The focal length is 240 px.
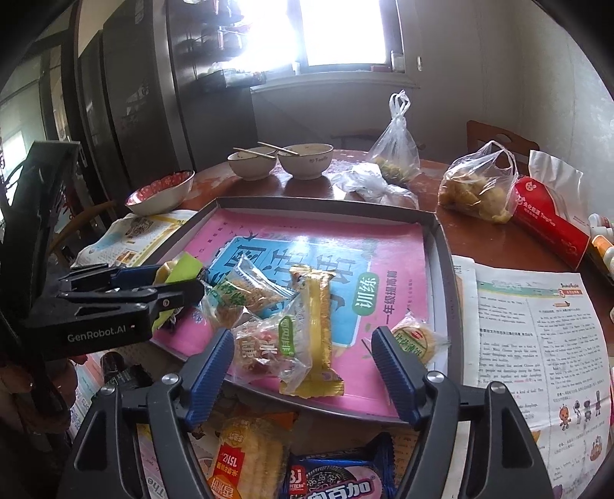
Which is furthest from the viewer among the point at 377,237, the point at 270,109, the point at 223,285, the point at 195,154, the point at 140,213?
the point at 270,109

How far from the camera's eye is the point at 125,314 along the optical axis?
0.297 ft

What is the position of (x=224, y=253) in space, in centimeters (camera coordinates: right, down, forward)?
(-9.4, -1.8, 26.9)

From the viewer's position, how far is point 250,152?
454mm

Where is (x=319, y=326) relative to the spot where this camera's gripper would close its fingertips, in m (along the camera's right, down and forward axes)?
(0.009, 0.002, 0.022)

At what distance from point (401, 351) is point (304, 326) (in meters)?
0.05

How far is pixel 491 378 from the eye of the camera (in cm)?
13.0

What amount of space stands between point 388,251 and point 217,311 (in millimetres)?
177

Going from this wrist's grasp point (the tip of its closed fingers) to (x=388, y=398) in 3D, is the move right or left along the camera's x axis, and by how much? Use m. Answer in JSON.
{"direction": "right", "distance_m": 0.054}

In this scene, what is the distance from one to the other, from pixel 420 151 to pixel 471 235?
1000 millimetres

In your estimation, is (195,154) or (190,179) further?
(195,154)

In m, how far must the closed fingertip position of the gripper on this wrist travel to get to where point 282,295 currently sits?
0.06

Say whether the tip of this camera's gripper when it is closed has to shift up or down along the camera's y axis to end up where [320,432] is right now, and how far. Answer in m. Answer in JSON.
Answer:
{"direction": "down", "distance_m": 0.072}

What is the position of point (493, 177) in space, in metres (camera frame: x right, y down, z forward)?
(0.305, -0.147, 0.267)

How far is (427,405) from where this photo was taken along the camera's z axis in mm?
64

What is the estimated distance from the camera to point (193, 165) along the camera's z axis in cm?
86.1

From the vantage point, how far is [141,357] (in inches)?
6.95

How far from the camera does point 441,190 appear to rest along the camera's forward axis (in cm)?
33.4

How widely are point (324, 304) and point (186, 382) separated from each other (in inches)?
4.50

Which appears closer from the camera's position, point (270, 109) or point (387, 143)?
point (387, 143)

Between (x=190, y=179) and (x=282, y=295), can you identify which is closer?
(x=282, y=295)

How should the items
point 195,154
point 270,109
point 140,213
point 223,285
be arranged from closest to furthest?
point 223,285 < point 140,213 < point 195,154 < point 270,109

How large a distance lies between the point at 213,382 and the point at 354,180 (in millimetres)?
327

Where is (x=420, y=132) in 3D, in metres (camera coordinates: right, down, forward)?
(0.598, -0.699, 0.956)

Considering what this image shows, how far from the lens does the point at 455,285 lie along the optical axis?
159mm

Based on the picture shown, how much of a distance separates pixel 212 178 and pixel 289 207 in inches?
14.42

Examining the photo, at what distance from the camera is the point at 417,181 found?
0.42 meters
